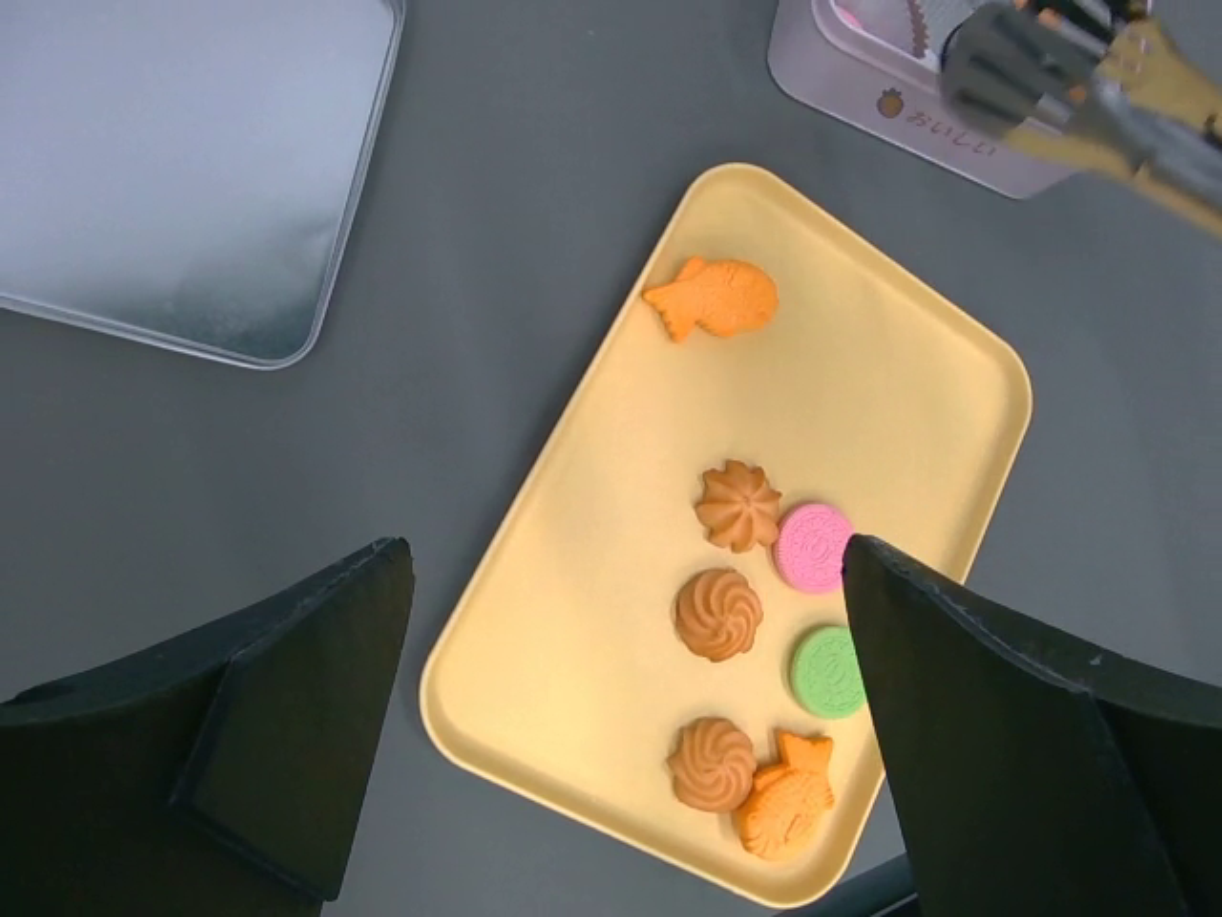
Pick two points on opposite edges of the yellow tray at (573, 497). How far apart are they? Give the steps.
Physical size ≈ 30.8 cm
Opposite edges: (600, 829), (904, 271)
Size in the image = √((904 − 600)² + (829 − 271)²) = 635 px
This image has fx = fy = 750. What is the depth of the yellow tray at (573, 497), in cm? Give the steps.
Depth = focal length × physical size / size in the image = 750 × 30.8 / 635 = 36.4 cm
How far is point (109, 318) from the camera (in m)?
0.286
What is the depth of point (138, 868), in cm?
7.0
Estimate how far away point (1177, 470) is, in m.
0.441
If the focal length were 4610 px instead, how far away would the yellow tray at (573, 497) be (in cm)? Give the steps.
Depth = focal length × physical size / size in the image = 4610 × 30.8 / 635 = 223.6 cm
